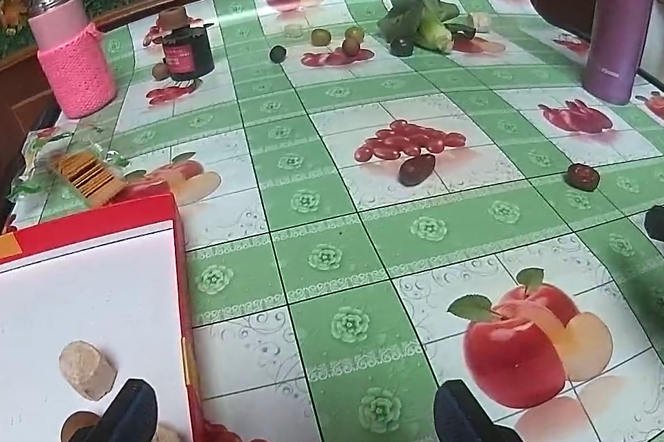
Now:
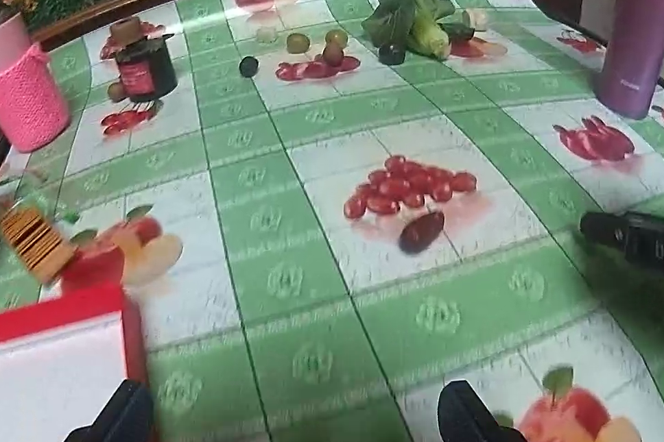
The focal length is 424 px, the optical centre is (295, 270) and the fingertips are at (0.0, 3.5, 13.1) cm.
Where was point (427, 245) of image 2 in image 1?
[421, 180]
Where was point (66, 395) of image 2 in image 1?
[114, 287]
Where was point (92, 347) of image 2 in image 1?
[142, 248]
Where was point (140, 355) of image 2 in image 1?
[182, 254]
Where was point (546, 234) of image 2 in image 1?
[523, 179]
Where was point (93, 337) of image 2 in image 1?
[144, 240]
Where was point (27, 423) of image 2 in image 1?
[74, 312]
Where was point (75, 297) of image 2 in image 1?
[133, 204]
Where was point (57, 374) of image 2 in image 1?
[107, 271]
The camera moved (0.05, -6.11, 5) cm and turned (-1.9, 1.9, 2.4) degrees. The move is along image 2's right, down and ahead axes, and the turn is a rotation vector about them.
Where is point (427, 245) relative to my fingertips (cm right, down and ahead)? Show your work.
Match in image 1: (421, 180)
Lens distortion: small
Corrected for the turn = (421, 180) rotated by (1.9, -1.9, -2.4) degrees = (403, 161)
Disparity in y = 161 − 245 = -84 px
Pixels from centre = 161 − 270 = -109 px
Depth = (focal length × move down − pixels from centre × move ahead) ÷ disparity = (424 × (-6.11) − (-109) × 5) ÷ (-84) = (-2590.64 − (-545)) ÷ (-84) = -2045.64 ÷ (-84) = 24.4 cm
Right of the camera ≈ 7.8 cm
Down from the camera ≈ -1.5 cm
Offset = (right, down, depth) − fingertips = (7.8, -1.5, 24.4) − (0.0, 3.5, 13.1) = (7.8, -5.0, 11.3) cm
If I closed now, would that point be between the fingertips? no
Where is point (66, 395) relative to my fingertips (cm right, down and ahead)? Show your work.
Match in image 1: (114, 287)
Lens distortion: too large to triangulate
Estimated depth ≈ 19.2 cm
Right of the camera ≈ -12.0 cm
Down from the camera ≈ 6.6 cm
Offset = (right, down, depth) − fingertips = (-12.0, 6.6, 19.2) − (0.0, 3.5, 13.1) = (-12.0, 3.1, 6.1) cm
If I closed now, would that point be between the fingertips? no
